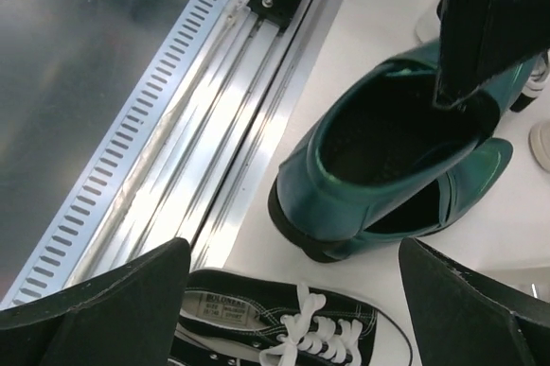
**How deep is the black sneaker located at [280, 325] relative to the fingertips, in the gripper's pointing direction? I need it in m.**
Around 0.040 m.

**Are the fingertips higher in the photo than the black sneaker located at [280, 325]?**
Yep.

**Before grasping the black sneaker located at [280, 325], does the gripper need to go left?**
Yep.

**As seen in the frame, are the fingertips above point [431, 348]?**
Yep.

